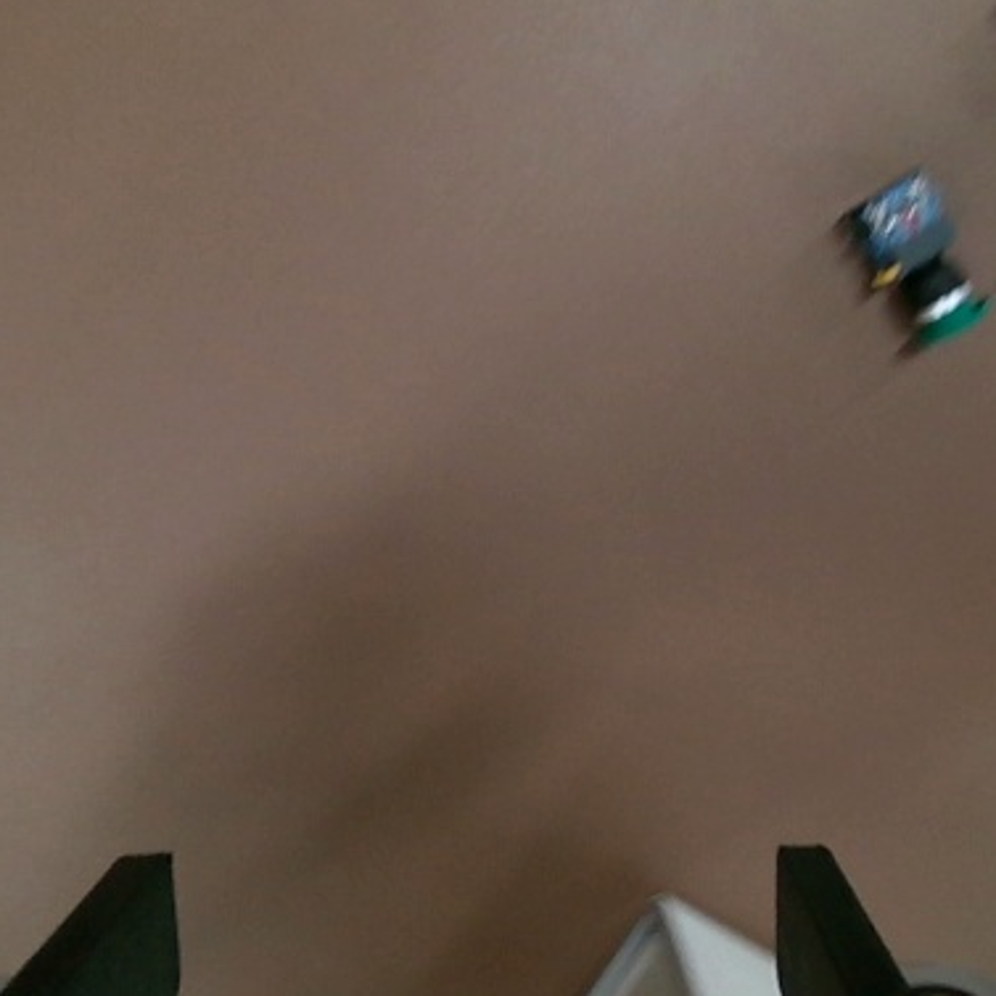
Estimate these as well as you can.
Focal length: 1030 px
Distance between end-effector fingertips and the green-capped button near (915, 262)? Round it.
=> 0.41 m.
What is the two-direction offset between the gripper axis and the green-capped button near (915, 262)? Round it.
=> Right: 0.19 m, then up: 0.13 m.
